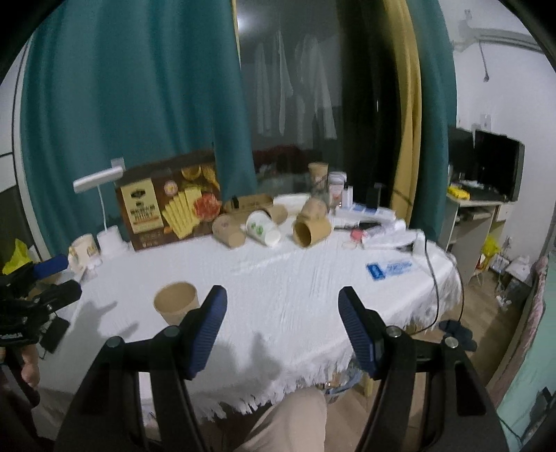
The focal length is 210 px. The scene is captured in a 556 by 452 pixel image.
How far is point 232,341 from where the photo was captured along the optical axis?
30.5cm

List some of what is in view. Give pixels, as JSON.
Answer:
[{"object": "cable", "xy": [434, 278]}]

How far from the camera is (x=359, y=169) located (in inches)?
47.29

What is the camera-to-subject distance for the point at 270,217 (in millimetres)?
611

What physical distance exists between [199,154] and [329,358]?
583mm

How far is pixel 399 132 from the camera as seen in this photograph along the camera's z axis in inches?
33.51

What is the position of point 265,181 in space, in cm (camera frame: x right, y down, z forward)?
(-8.6, -28.4, 115.2)

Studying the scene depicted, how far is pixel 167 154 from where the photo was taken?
61.4 cm

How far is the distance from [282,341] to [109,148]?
0.768 m

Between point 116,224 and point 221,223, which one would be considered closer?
point 221,223

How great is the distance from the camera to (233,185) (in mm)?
717

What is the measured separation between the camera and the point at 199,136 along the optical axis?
2.066 feet

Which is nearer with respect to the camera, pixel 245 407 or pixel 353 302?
pixel 353 302

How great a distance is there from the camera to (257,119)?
1047 millimetres

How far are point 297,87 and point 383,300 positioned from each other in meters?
1.334

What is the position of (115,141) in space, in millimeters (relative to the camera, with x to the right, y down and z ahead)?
(-554, -308, 506)

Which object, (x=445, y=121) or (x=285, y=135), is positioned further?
(x=285, y=135)

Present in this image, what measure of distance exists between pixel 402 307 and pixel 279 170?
1015 millimetres
